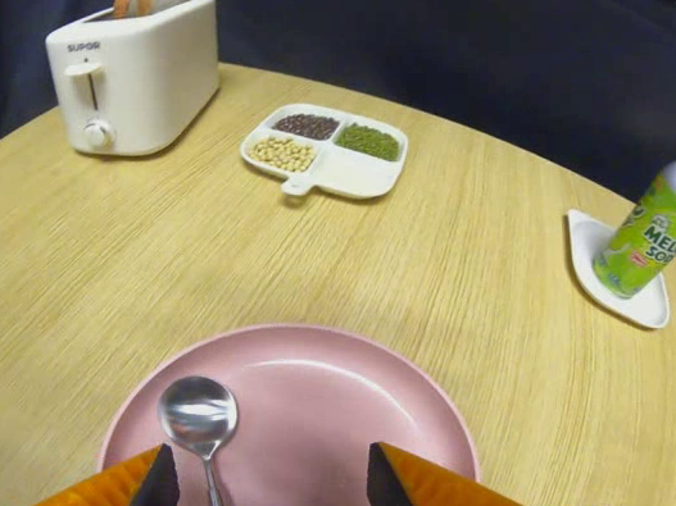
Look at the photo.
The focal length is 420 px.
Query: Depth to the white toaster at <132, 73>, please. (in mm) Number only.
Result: 304
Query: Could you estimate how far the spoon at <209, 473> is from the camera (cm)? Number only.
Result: 18.1
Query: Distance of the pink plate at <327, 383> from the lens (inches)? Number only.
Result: 9.3
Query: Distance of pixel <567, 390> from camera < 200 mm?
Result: no
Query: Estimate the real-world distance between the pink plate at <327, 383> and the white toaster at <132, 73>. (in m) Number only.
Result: 0.327
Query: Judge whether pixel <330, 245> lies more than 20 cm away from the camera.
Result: yes
